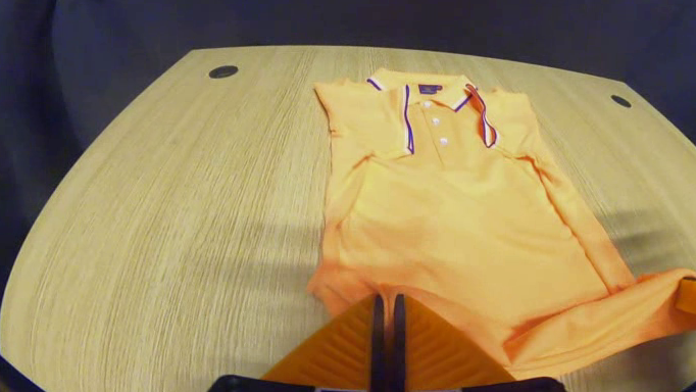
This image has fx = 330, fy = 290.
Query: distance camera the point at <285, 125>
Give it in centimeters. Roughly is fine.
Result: Approx. 42 centimetres.
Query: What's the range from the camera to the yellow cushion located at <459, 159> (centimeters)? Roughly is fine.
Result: I don't see any yellow cushion in this image.
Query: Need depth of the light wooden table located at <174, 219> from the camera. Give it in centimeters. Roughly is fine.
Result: Approx. 30 centimetres.
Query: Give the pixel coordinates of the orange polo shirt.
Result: <449, 219>
